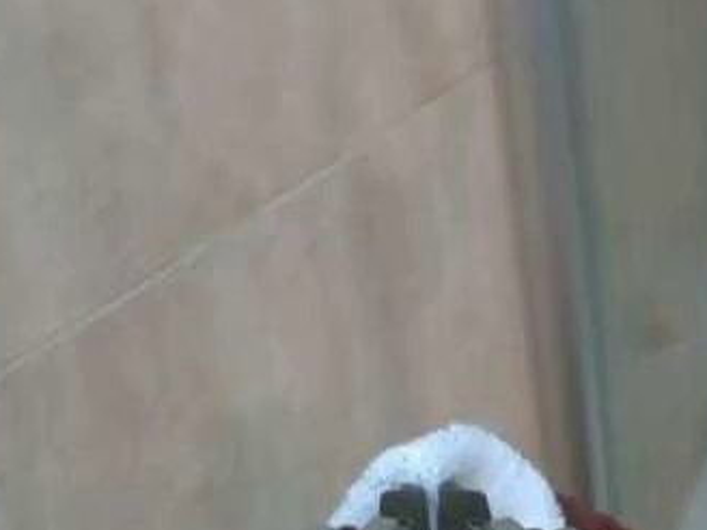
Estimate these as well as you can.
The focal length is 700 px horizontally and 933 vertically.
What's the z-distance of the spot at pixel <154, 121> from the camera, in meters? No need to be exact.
0.25m
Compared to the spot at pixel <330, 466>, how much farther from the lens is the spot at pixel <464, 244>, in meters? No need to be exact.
0.05m
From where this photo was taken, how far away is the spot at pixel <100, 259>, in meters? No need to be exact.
0.24m
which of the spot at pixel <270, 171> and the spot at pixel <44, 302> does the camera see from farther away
the spot at pixel <270, 171>
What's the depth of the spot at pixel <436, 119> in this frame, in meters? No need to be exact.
0.35m
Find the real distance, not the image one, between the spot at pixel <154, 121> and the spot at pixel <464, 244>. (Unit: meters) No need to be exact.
0.18m
